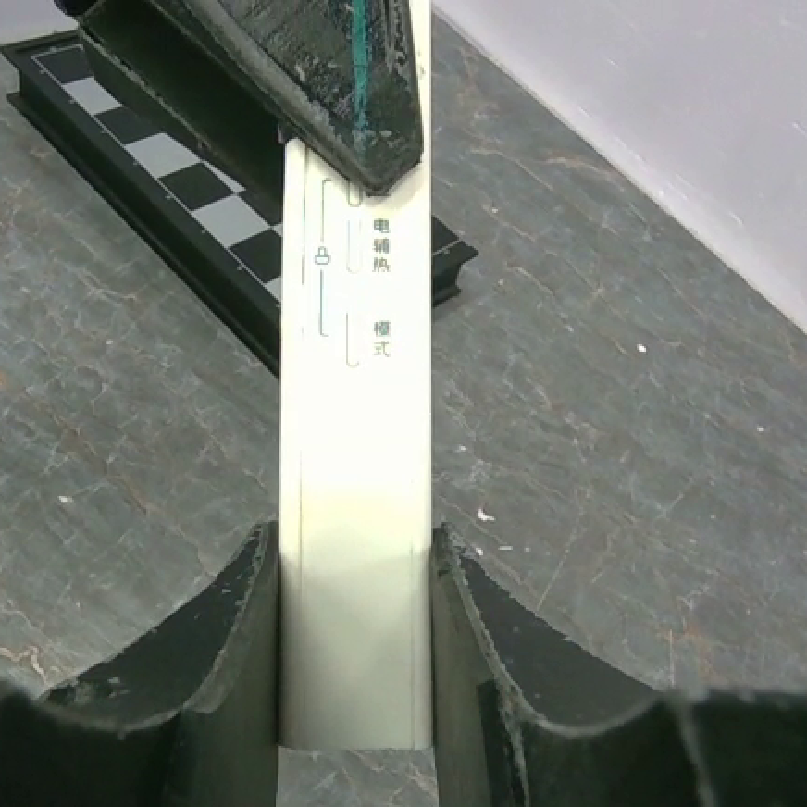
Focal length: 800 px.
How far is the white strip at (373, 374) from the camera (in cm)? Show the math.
Physical span ~ 2.4 cm
Opposite edges: (282, 374), (430, 374)
Apparent span = 430 - 282 = 148 px
Depth = focal length * physical span / apparent span = 800 * 2.4 / 148 = 13.0 cm
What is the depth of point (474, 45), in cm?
75.7
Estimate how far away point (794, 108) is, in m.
0.596
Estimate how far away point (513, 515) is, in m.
0.465
